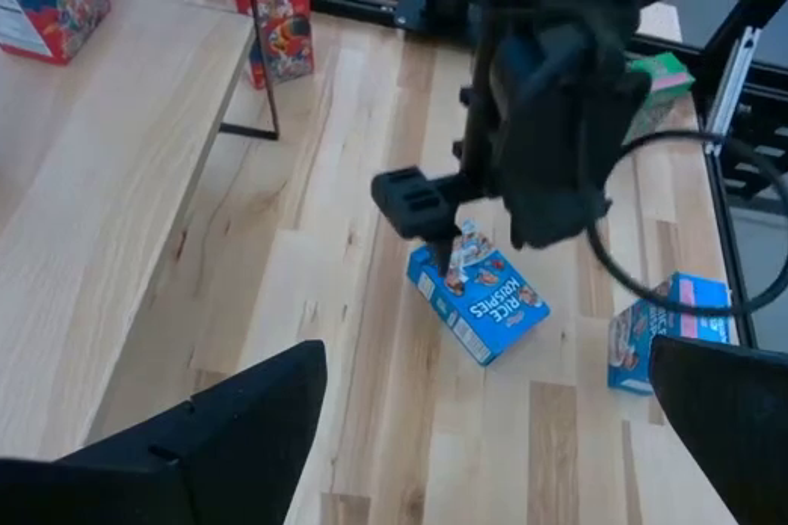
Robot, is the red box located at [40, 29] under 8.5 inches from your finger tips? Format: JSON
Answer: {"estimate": false}
